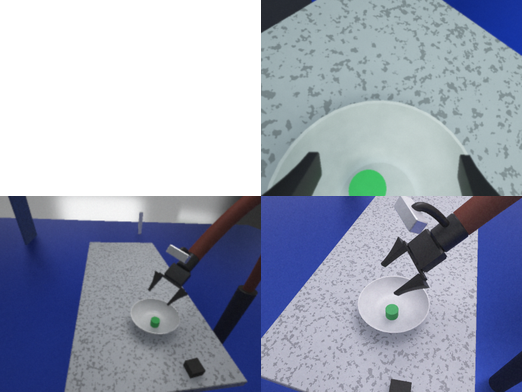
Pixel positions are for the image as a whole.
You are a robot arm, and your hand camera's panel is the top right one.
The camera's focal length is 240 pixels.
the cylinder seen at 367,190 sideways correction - Left by 3 cm.
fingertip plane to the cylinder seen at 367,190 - 6 cm.
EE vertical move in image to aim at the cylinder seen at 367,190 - Down.
